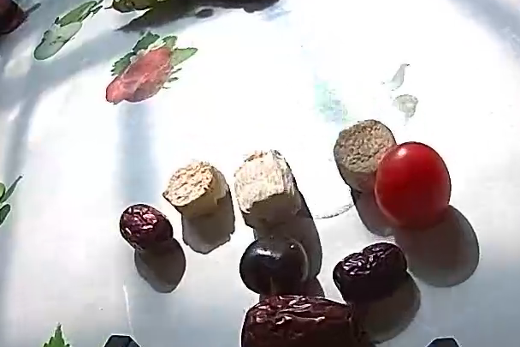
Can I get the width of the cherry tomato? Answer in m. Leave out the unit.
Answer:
0.028
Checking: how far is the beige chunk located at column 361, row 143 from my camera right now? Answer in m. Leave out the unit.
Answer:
0.214
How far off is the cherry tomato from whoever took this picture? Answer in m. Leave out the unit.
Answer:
0.187
